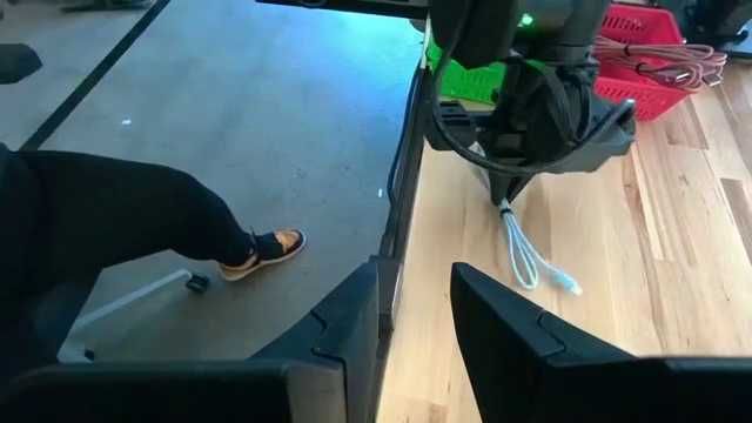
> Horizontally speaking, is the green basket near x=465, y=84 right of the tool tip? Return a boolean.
True
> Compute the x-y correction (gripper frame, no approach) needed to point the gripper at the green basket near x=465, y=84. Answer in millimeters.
It's 84 millimeters right and 41 millimeters up.
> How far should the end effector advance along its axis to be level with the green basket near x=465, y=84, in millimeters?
About 366 millimeters along the axis.
